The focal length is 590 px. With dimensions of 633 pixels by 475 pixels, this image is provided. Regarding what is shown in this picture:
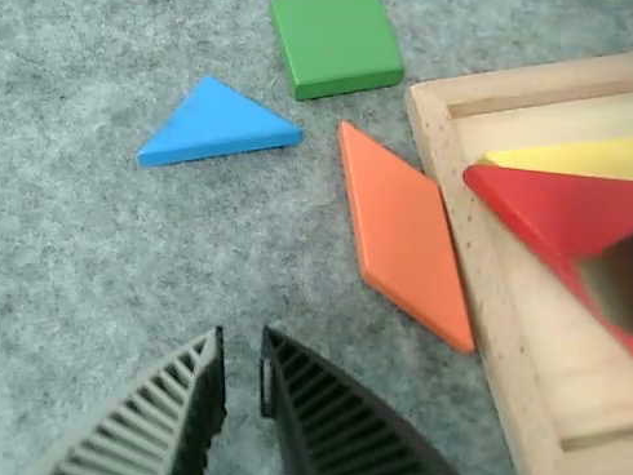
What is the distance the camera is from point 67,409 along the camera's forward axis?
0.468 ft

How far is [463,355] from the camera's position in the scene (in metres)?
0.15

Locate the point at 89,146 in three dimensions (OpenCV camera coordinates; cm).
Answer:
(-6.5, -2.6, 16.5)

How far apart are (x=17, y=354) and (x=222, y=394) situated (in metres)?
0.06

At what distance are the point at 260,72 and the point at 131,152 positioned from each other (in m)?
0.04

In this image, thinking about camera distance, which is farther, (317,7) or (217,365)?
(317,7)

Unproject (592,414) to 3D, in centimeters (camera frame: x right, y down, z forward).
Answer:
(6.6, 4.3, 14.5)

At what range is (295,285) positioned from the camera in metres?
0.15

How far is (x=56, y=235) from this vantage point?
15.6 centimetres

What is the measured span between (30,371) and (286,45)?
0.374ft

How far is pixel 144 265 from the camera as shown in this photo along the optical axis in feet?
0.51

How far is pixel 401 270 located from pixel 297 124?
0.173ft

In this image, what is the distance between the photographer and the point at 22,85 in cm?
16.9

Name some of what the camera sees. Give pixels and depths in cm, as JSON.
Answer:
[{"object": "green square", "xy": [337, 40], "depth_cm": 17.6}, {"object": "red triangle", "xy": [563, 214], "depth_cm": 15.6}, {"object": "square wooden tray", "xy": [486, 318], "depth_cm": 14.9}, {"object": "orange parallelogram", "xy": [407, 235], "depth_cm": 15.7}, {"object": "blue triangle", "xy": [217, 124], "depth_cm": 16.3}]

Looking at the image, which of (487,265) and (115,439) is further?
(487,265)

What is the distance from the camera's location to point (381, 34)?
17.9cm

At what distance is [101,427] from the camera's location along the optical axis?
0.09 meters
